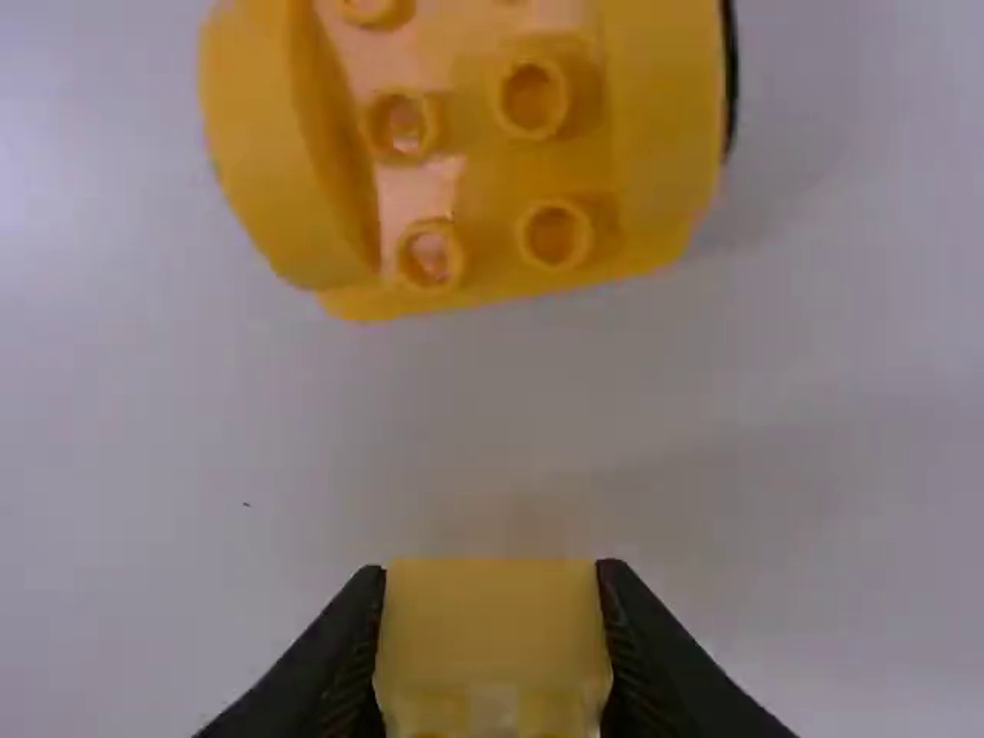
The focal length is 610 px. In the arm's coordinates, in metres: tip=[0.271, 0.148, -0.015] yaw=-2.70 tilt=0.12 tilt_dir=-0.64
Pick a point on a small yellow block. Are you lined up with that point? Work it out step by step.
Small yellow block: pixel (492, 638)
Going straight down, the gripper lands at: (498, 597)
Offset right in the picture ~ 0.000 m
Offset up in the picture ~ 0.005 m (measured parallel to the ground, though from here the point appears below the landing spot)
Picture right, in the arm's axes = (cos(yaw), sin(yaw)) = (cos(-2.70), sin(-2.70)) = (-0.904, -0.427)
Picture up, in the arm's axes = (-sin(yaw), cos(yaw)) = (0.427, -0.904)
Move = offset right * picture right + offset up * picture up = 0.000 * (-0.904, -0.427) + 0.005 * (0.427, -0.904) = (0.002, -0.005) m
Target = tip + move = (0.271, 0.148) + (0.002, -0.005) = (0.273, 0.143) m
Distance to move = sqrt(0.002**2 + (-0.005)**2) = 0.005 m
Lined up (within 0.02 m)? 0.005 < 0.02, so yes
